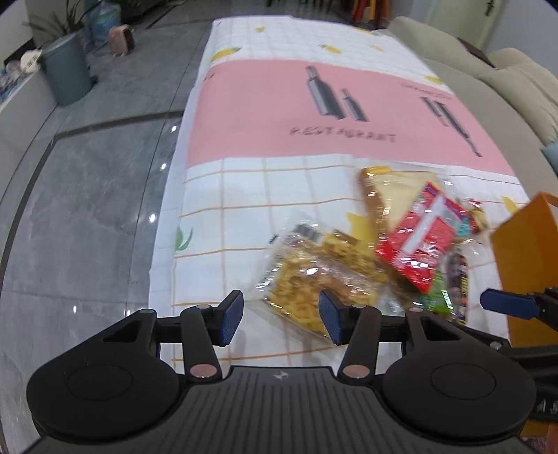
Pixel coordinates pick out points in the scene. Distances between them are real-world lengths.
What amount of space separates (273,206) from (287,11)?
9.939 ft

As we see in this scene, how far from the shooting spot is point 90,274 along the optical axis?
1.940ft

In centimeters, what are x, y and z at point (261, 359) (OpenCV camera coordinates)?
(-1.6, 10.3, 19.7)

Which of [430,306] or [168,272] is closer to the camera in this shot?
[430,306]

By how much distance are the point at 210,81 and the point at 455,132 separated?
1.581ft

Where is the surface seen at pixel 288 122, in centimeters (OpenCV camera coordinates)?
(1.1, -15.4, 33.9)

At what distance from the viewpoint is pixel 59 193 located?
70.2cm

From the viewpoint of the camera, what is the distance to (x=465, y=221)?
251 millimetres

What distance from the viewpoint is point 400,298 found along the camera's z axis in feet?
0.70

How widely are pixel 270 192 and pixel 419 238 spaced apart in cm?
16.1

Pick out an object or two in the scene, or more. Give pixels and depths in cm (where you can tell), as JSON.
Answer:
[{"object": "floor", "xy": [90, 195], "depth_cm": 71.2}, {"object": "sofa", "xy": [516, 80]}, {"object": "tablecloth", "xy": [265, 195], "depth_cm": 27.5}, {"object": "red packet", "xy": [420, 240], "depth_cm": 22.3}]

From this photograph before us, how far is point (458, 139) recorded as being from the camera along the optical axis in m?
0.40

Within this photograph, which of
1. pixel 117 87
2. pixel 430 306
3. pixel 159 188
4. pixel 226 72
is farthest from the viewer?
pixel 117 87

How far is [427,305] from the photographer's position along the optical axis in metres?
0.20

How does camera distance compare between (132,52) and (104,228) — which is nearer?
(104,228)

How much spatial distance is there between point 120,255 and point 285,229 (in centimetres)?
59.4

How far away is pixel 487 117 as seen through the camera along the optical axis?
1.639ft

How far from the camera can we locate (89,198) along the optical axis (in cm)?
70.6
